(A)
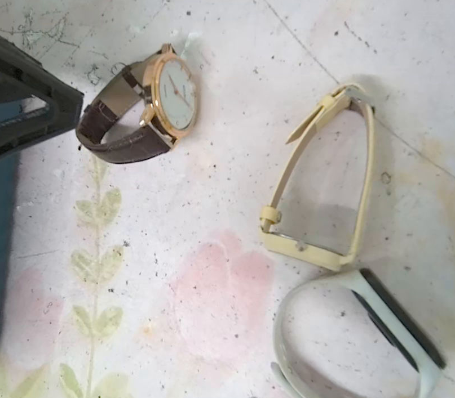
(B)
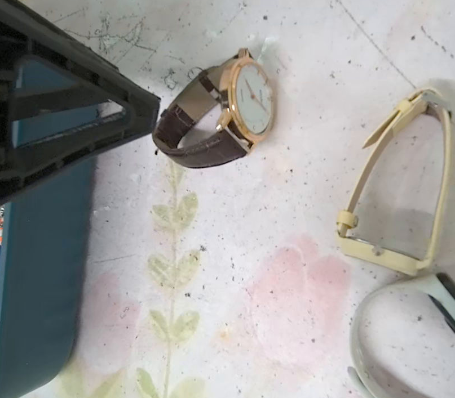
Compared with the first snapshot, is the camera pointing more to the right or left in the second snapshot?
Left
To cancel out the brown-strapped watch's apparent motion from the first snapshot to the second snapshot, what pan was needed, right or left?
Right
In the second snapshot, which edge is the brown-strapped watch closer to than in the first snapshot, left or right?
Right
